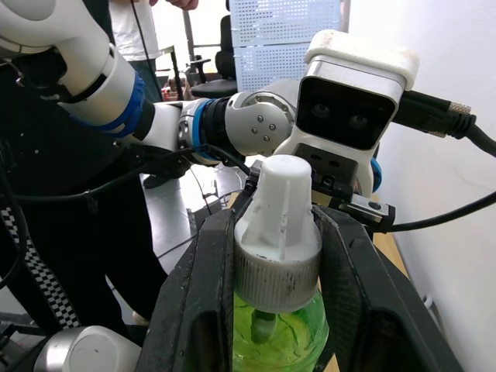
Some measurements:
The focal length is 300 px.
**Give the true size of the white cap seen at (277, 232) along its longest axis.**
About 47 mm.

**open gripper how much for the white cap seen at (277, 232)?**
I'd estimate 24 mm.

